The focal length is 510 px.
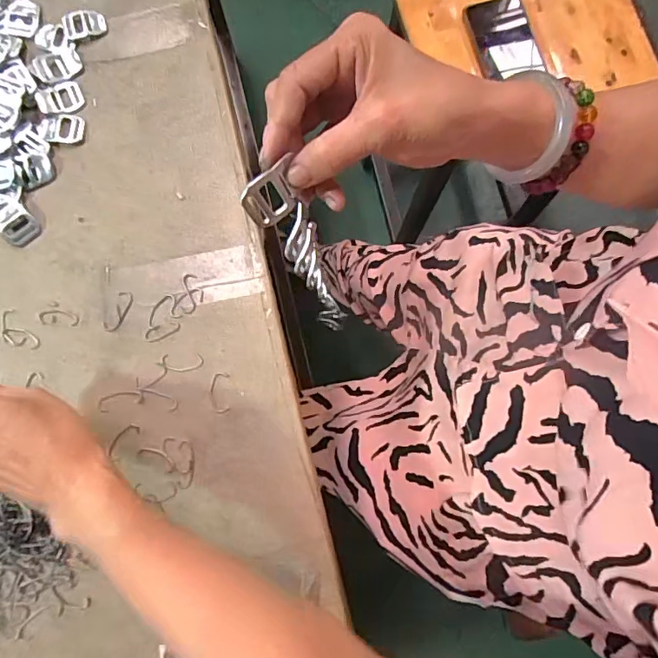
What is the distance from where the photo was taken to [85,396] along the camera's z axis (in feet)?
1.381

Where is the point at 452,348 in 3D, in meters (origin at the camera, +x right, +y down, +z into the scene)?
(0.123, 0.019, 0.503)

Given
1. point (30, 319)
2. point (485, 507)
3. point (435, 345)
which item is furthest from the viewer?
point (435, 345)

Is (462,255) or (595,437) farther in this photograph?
(462,255)

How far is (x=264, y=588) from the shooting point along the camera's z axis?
0.308 meters

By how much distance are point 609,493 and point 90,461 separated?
0.931 ft

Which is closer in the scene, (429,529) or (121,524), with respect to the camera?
(121,524)

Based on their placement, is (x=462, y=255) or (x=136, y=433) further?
(x=462, y=255)

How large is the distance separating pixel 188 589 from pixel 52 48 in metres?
0.482

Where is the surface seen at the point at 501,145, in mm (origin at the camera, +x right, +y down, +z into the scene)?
(97, -103, 275)

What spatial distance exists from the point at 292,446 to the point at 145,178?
267mm

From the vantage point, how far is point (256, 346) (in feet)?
1.401

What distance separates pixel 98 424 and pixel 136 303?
0.102m

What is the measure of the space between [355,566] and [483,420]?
18.25 inches

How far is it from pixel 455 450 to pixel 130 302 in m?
0.311

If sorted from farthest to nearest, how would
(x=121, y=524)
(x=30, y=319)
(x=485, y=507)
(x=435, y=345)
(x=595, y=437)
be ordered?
(x=435, y=345), (x=30, y=319), (x=485, y=507), (x=121, y=524), (x=595, y=437)

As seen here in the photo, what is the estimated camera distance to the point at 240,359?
42.6 centimetres

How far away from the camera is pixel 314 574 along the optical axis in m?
0.400

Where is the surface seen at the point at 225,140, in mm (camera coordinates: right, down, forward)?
(-94, -172, 449)

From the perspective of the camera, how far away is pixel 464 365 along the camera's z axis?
0.459 metres

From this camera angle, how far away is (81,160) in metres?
0.448

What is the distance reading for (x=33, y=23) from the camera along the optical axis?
0.465 metres

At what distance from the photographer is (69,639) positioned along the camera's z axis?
15.77 inches
